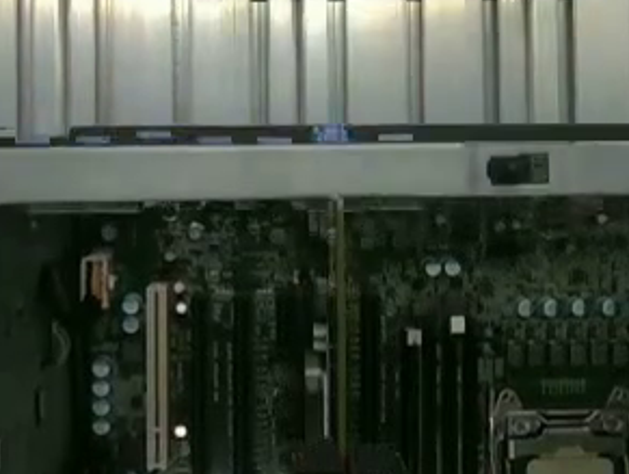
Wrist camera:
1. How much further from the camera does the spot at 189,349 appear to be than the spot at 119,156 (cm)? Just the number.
15.6
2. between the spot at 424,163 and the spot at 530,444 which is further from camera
spot at 530,444
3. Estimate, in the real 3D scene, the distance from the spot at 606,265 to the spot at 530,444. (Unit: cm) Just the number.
9.5
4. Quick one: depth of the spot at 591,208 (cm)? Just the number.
42.6
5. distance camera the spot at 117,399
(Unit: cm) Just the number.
41.6
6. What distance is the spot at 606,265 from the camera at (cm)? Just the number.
43.0
